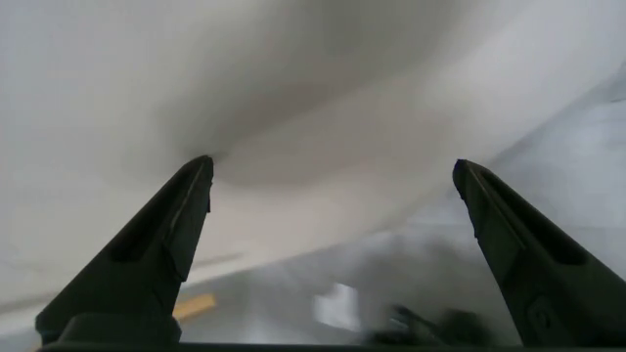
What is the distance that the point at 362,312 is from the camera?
2.537ft

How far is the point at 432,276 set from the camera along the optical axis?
2.232 ft

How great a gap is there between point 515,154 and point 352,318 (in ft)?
1.699

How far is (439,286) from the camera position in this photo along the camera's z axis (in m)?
0.671

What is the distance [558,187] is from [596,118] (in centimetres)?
12.8

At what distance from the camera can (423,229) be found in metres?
0.698

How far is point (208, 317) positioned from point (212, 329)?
37mm

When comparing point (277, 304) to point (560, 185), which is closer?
point (560, 185)

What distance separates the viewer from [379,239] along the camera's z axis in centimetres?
75.9

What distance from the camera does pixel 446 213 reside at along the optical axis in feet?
2.201

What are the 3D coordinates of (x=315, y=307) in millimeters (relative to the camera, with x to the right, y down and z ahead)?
(13, 350, 851)

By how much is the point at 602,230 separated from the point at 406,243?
13.18 inches

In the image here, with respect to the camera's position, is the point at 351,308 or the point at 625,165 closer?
the point at 625,165

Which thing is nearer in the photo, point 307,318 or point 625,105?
point 625,105

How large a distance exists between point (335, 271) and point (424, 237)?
24.6cm

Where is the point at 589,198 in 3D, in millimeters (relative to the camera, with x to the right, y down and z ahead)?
(471, 38, 538)

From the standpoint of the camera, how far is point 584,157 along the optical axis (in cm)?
54.5

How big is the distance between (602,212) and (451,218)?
237 mm

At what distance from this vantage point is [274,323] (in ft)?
3.063

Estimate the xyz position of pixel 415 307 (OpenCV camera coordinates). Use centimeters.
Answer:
(22.9, 28.8, 70.0)

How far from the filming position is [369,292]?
765mm
